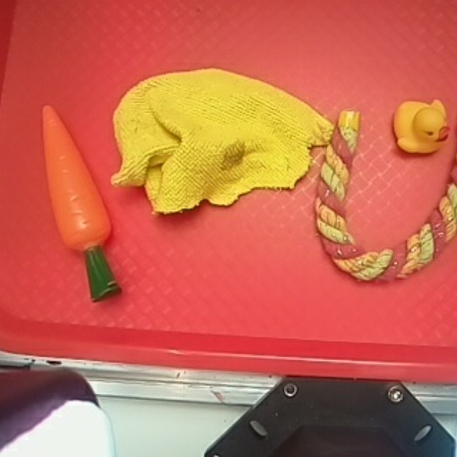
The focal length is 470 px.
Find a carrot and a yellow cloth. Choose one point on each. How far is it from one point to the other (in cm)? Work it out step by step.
Carrot: pixel (83, 223), depth ≈ 26.6 cm
Yellow cloth: pixel (210, 133), depth ≈ 26.2 cm
Offset in the image plane ≈ 8.8 cm
Depth offset = 26.6 − 26.2 = 0.4 cm
Distance = √(offset in the image plane² + depth offset²) = √(8.8² + 0.4²) = 8.8 cm
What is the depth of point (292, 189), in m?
0.277
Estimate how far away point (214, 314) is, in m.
0.272
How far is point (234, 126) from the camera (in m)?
0.269
